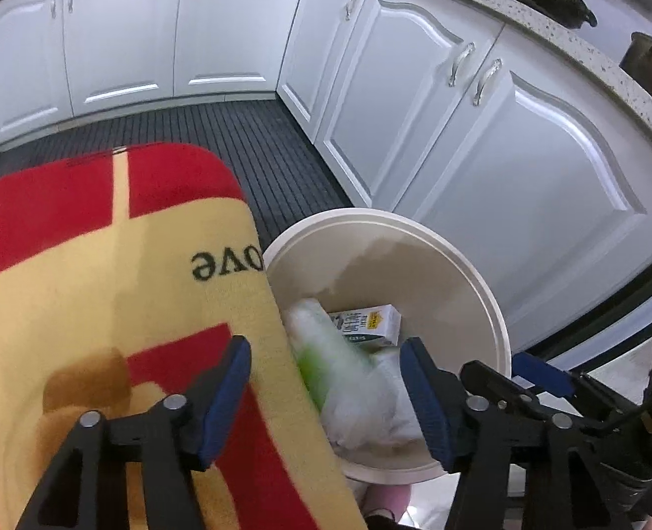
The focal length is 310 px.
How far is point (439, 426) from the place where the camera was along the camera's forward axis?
0.244ft

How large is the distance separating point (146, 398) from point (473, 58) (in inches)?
25.97

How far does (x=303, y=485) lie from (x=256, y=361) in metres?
0.06

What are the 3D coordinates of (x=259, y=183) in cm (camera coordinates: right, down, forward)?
(-21.2, -26.0, 94.4)

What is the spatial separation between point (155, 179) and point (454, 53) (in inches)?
23.33

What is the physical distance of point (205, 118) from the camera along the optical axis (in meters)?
1.08

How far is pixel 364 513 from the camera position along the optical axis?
18.39 inches

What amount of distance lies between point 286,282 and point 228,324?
172 millimetres

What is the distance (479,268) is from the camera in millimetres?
568

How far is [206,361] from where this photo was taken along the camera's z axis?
0.13 metres

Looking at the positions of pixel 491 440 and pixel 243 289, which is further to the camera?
pixel 243 289

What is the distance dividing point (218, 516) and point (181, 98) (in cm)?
139.8

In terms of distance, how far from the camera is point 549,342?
17.30 inches

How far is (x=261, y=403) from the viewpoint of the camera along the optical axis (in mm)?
129

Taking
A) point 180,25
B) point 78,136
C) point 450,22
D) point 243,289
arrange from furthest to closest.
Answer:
point 78,136
point 180,25
point 450,22
point 243,289

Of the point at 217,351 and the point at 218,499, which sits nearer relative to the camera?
the point at 218,499

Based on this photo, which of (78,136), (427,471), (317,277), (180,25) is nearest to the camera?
(427,471)

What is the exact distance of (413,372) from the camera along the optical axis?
103 mm

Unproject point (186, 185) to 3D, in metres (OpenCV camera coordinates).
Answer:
(-0.094, -0.054, 0.188)

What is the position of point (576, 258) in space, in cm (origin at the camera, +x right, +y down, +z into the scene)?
(40.2, -1.3, 37.1)

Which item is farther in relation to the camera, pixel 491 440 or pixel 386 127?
pixel 386 127

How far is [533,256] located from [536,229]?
0.05m

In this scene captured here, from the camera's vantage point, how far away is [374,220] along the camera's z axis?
1.071 ft
